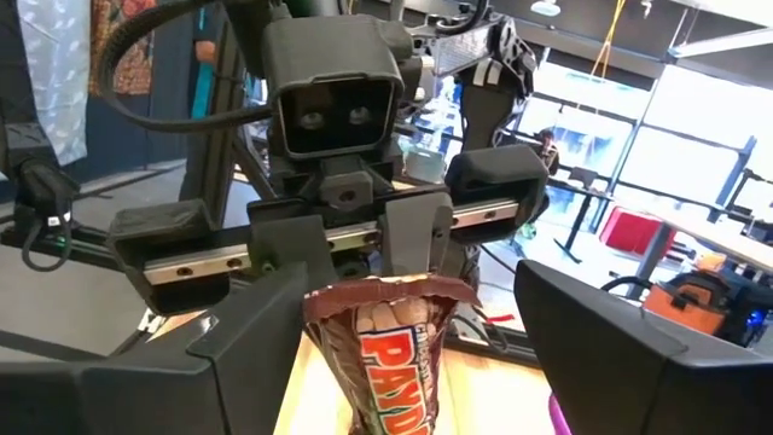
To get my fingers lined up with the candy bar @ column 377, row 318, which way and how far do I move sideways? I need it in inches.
left 0.5 in
